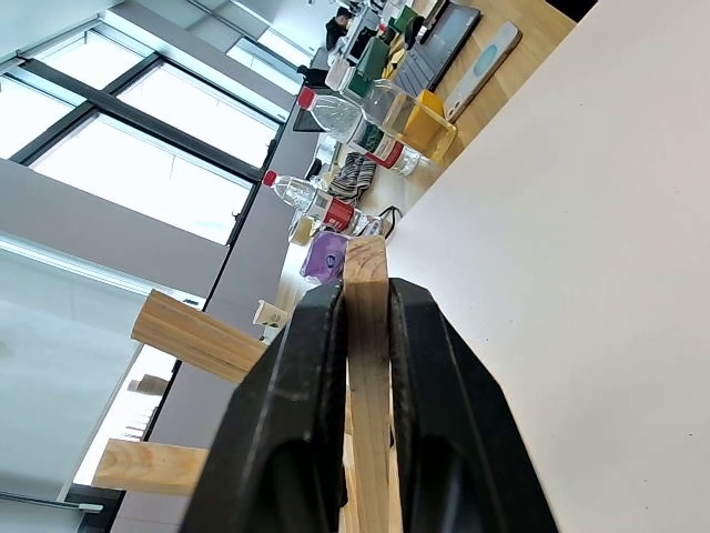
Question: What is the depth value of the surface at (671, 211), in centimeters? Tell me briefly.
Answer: The range from the camera to the surface at (671, 211) is 19.6cm.

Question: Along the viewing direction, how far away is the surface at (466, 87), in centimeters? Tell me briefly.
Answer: Seen from the camera, the surface at (466, 87) lies at a depth of 53.4cm.

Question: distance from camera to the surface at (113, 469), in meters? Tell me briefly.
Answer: In this image, the depth of the surface at (113, 469) is roughly 0.253m.

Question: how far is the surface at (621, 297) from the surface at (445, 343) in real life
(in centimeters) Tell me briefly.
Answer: As the crow flies, the surface at (445, 343) to the surface at (621, 297) is 19.5cm.

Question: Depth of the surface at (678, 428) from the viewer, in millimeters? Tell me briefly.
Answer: From where the picture was taken, the surface at (678, 428) is about 155mm away.

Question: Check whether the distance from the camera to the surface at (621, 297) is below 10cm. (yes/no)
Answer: no

